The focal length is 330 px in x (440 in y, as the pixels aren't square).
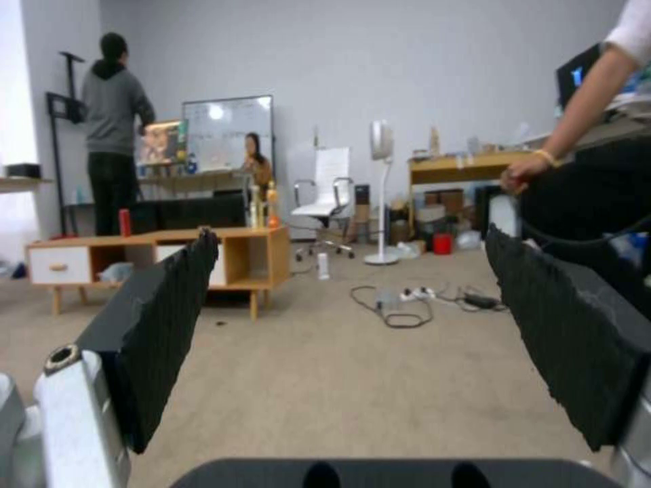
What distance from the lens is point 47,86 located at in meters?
3.509

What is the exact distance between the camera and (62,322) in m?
1.975

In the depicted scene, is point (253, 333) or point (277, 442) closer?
point (277, 442)

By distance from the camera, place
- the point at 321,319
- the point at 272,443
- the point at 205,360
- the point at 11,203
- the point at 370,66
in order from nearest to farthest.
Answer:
1. the point at 272,443
2. the point at 205,360
3. the point at 321,319
4. the point at 11,203
5. the point at 370,66

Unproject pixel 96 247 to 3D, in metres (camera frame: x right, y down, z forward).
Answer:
(-1.451, 0.034, 2.052)

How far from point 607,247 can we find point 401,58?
149.30 inches

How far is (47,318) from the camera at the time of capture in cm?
207.2

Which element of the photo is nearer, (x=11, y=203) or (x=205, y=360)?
(x=205, y=360)

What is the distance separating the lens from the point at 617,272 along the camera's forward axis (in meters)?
0.855

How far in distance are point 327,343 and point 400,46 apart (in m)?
3.614

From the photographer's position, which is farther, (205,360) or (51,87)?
(51,87)

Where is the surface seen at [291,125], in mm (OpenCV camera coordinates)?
(-520, -1217, 4650)

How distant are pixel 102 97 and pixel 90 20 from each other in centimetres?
219.0

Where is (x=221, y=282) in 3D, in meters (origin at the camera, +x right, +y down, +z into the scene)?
(-0.602, 0.178, 1.857)

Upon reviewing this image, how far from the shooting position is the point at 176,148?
3236 millimetres

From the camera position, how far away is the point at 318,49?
4.479 meters

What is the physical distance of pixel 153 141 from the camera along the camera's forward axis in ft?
10.675

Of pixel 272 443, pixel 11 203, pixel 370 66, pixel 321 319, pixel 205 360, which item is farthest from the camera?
pixel 370 66

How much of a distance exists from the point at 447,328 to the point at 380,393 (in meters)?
0.629

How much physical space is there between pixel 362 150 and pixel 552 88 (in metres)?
2.256

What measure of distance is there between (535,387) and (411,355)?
439 millimetres

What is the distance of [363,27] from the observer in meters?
4.321

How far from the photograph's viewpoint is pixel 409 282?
2.391m
